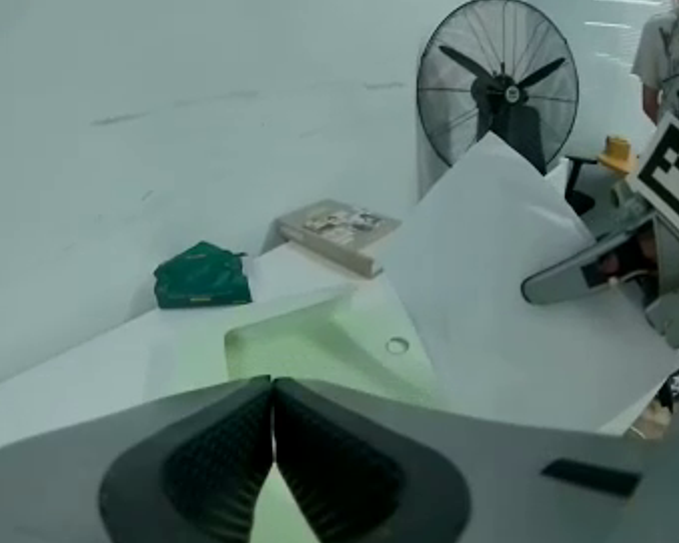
Along the viewing direction, how far away is pixel column 113, row 149?
A: 35.2 cm
B: 24.8 cm
Answer: A
At what distance from the camera does pixel column 483, row 291 appear?
A: 11.7 cm
B: 30.3 cm
C: 48.7 cm
D: 18.8 cm
Answer: B
the camera and pixel column 421, row 221 more than 80 cm apart?
A: Yes
B: No
Answer: B
Pixel column 399, row 119 — depth?
A: 153.1 cm
B: 102.1 cm
Answer: B
From the viewpoint of this shot, is pixel column 159, row 159 under 30 cm away?
A: Yes
B: No
Answer: B
